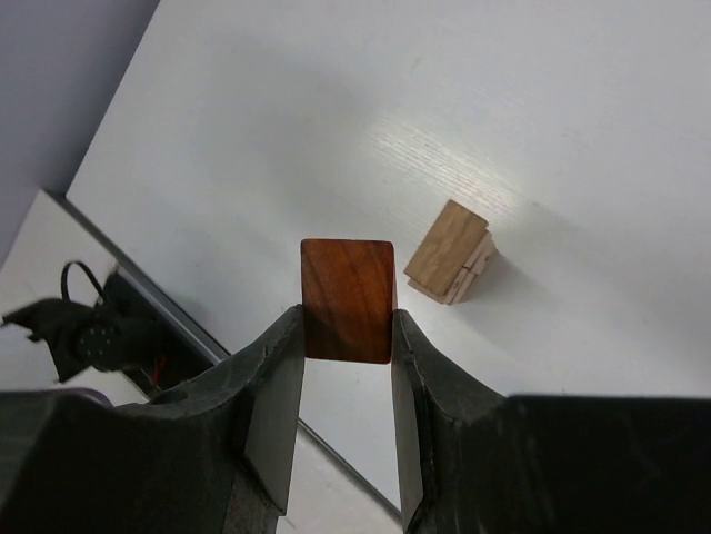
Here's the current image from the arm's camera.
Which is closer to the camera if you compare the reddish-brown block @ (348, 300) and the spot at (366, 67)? The reddish-brown block @ (348, 300), it seems.
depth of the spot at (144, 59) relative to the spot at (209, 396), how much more Around 50.7cm deeper.
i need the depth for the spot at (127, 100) About 59.2cm.
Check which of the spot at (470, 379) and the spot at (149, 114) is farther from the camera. The spot at (149, 114) is farther.
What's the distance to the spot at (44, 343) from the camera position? 40.4cm.
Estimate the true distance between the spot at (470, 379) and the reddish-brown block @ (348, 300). Around 6.0cm.
